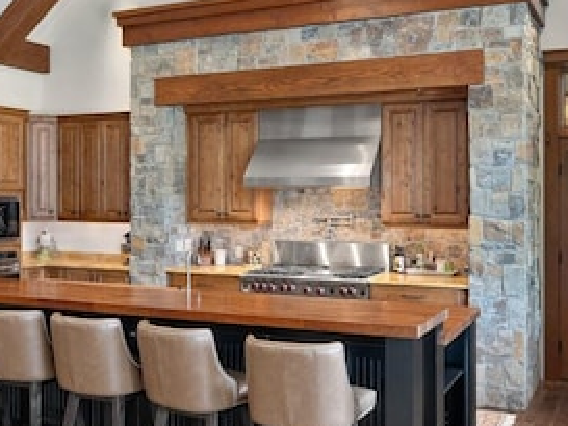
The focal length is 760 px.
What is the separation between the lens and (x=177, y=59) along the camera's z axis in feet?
22.8

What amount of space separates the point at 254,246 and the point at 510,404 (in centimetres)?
267

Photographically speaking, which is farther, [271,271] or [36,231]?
[36,231]

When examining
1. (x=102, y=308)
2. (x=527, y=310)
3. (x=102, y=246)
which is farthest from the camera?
(x=102, y=246)

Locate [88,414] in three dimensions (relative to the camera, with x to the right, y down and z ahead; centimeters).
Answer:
(-122, 124, 484)

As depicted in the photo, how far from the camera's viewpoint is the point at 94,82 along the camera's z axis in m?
8.52

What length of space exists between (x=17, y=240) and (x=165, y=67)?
2627 millimetres

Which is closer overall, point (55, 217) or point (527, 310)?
point (527, 310)

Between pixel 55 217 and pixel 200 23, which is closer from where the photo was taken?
pixel 200 23

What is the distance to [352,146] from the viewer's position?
6514 millimetres

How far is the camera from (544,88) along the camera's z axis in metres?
6.50

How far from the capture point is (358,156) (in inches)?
254

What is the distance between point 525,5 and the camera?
5.62 meters

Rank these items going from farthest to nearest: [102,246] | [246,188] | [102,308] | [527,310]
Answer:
[102,246]
[246,188]
[527,310]
[102,308]

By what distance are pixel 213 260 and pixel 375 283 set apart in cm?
183

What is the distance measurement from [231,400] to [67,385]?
0.96m

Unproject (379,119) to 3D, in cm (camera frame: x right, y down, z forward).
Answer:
(83, -82, 652)

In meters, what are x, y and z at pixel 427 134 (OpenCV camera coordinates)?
(1.21, -0.68, 6.37)

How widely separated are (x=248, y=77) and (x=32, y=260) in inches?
136

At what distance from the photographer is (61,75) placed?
8725 mm

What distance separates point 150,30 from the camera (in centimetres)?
704

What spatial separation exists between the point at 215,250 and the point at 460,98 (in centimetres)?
271

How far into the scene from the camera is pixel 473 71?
18.9ft
